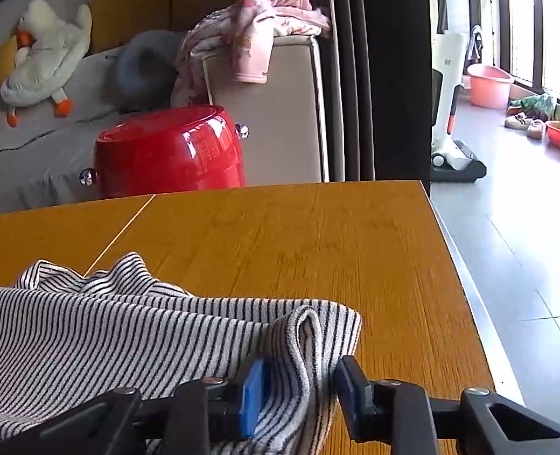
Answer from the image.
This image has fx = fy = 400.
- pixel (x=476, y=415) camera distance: 7.3 centimetres
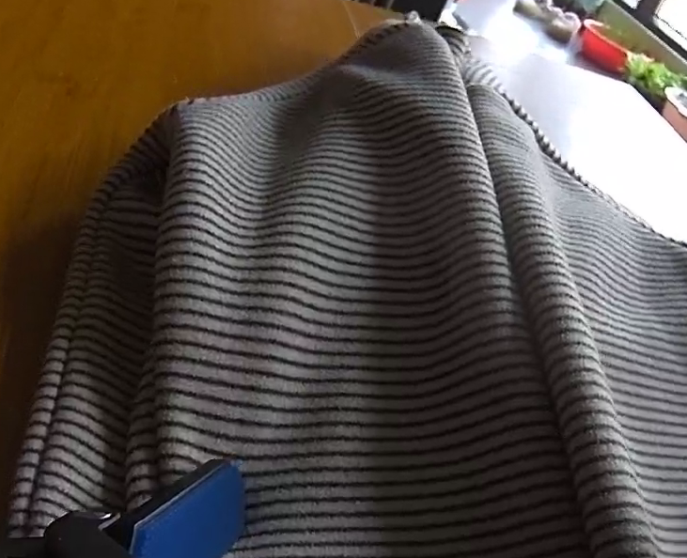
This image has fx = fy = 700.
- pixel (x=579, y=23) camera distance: 281.4 centimetres
